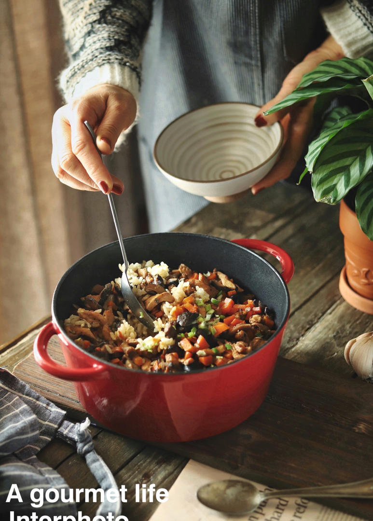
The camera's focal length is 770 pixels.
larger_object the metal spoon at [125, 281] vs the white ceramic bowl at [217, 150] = The metal spoon.
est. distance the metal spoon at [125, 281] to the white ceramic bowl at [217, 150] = 10.6 in.
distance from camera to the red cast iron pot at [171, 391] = 25.3 in.
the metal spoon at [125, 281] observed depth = 29.9 in.
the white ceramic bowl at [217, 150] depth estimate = 37.5 in.
